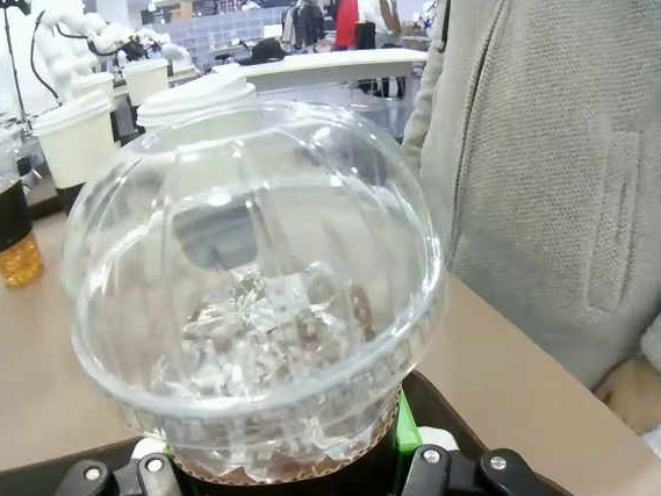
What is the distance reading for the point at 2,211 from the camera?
0.340m

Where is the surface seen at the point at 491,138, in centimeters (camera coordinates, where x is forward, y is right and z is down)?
(33.6, 13.8, -9.5)

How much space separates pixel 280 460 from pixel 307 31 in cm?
728.3

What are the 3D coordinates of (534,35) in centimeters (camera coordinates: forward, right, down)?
(27.7, 16.0, -17.0)

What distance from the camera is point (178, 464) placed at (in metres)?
0.098

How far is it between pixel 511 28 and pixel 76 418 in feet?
1.455

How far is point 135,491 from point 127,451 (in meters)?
0.123

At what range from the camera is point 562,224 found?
29.7 cm

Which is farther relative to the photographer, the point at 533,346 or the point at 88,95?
the point at 88,95

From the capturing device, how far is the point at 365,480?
102 mm

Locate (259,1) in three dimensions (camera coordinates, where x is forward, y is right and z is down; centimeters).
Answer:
(592.3, -114.9, -396.8)

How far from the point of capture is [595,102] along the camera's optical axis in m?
0.254

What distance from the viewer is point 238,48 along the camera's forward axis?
241.19 inches

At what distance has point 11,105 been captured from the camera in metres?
1.894

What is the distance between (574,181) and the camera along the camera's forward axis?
28.2 cm

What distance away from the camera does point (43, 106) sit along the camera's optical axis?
214.7cm

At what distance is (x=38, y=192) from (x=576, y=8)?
815 millimetres

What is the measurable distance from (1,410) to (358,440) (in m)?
0.308

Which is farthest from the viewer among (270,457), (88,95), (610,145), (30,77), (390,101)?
(390,101)

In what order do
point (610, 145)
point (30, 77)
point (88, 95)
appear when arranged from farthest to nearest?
point (30, 77)
point (88, 95)
point (610, 145)

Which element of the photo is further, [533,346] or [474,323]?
[474,323]

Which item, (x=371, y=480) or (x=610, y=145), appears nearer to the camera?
(x=371, y=480)

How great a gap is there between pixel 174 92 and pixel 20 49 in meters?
2.639
